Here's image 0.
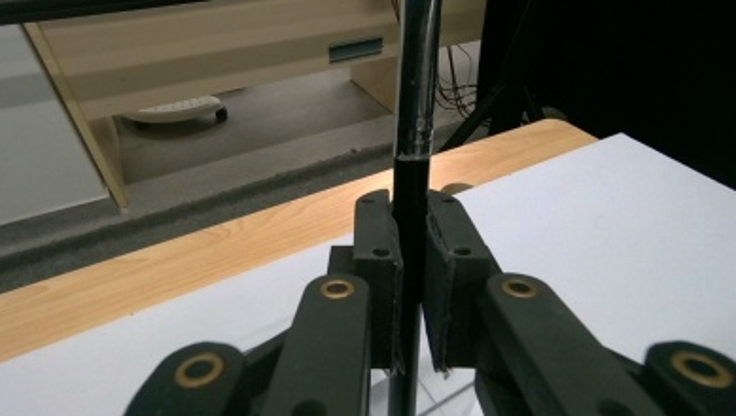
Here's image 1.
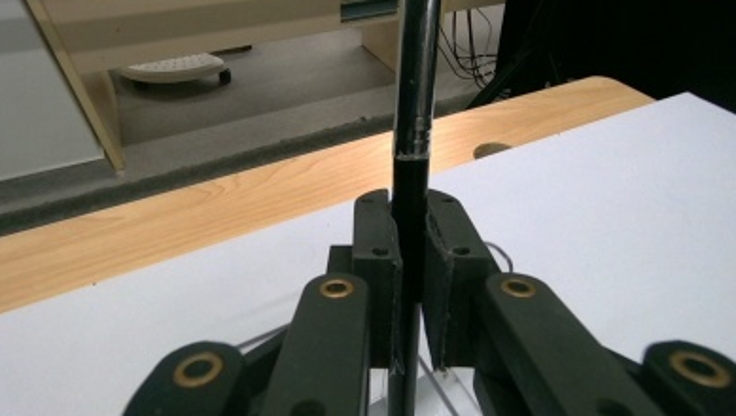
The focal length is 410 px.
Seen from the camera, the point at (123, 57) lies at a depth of 1.112 m.
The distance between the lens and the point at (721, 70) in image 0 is 0.926 m.
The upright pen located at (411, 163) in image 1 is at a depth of 0.088 m.
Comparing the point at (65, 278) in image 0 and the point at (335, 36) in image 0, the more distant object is the point at (335, 36) in image 0.
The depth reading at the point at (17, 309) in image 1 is 0.241 m.
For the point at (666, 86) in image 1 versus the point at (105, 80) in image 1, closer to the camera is the point at (666, 86) in image 1.
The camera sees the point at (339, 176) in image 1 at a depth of 0.371 m.
